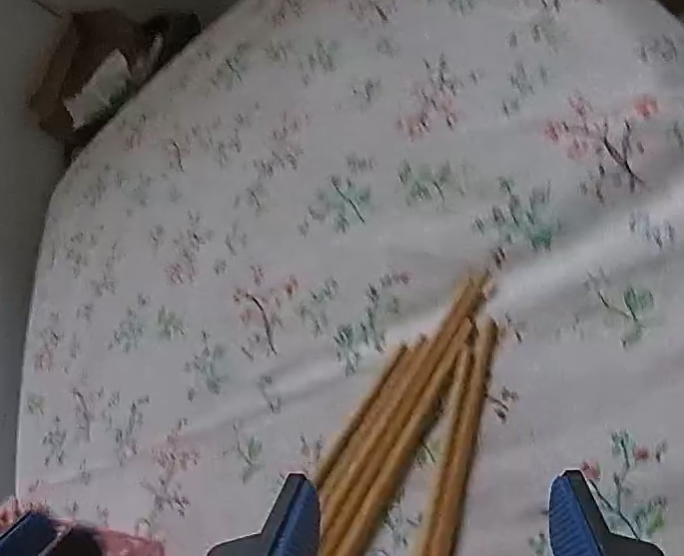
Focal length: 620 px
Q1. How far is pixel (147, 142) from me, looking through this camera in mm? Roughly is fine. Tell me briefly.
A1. Maybe 544 mm.

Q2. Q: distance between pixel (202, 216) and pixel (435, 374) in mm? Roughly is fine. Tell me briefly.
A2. roughly 241 mm

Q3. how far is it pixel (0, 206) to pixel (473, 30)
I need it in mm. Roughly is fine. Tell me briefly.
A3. About 676 mm.

